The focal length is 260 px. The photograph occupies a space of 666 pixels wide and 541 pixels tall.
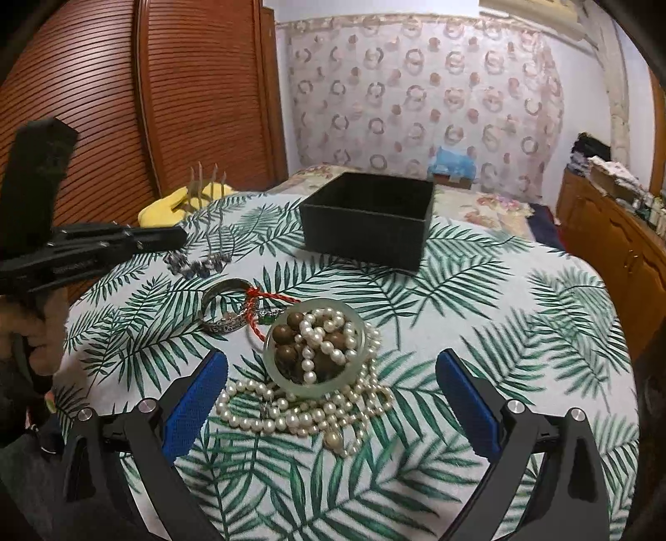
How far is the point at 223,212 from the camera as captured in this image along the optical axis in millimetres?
416

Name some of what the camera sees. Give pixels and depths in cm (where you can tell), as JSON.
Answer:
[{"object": "leaf-print cloth", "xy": [479, 333], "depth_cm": 17.8}, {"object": "ribbed wooden door", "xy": [124, 92]}]

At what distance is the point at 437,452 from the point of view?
0.115m

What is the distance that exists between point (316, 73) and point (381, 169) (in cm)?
105.9

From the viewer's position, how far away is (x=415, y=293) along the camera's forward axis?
22.0cm

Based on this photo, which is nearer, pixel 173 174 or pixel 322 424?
pixel 322 424

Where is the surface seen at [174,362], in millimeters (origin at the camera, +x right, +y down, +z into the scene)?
(-131, 68, 176)

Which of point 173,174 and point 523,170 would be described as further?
point 523,170

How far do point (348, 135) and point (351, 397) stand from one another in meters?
2.232

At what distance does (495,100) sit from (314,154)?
5.459 ft

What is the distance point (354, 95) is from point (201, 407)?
2261mm

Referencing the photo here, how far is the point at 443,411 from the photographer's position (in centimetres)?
13.5

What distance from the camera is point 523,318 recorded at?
181mm

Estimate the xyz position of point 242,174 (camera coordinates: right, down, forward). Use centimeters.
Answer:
(-45.1, -53.4, 115.7)

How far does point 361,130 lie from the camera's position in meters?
1.868

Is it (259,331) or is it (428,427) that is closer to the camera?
(428,427)

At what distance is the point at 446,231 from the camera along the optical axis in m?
0.300

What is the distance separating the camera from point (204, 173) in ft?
3.084
